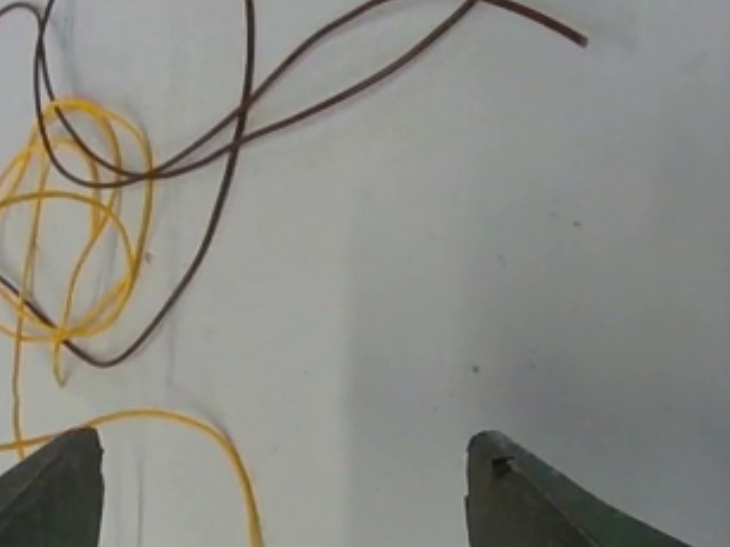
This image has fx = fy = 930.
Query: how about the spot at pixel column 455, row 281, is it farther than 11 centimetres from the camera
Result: Yes
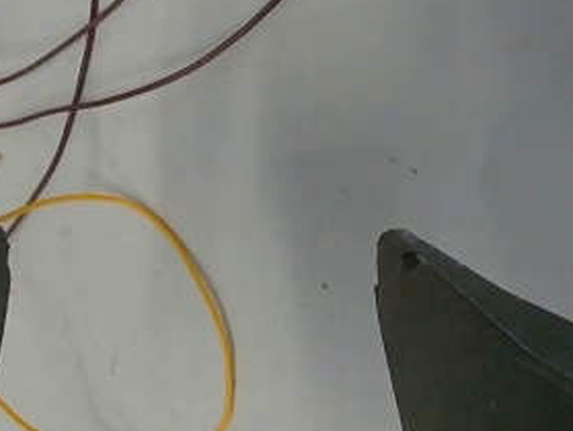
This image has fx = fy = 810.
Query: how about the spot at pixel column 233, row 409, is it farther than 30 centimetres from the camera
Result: No
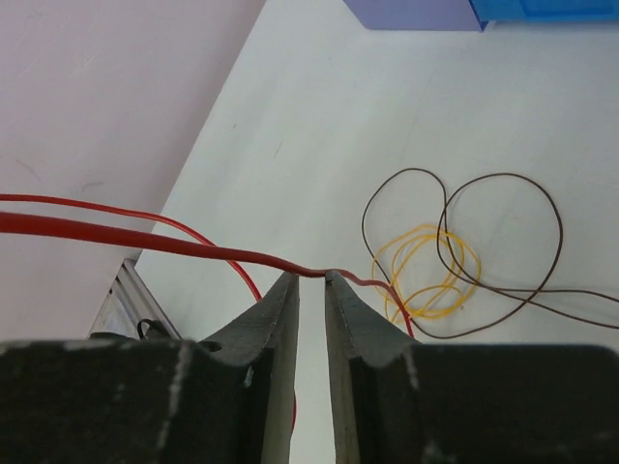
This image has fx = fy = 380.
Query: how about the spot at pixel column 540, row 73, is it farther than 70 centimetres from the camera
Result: No
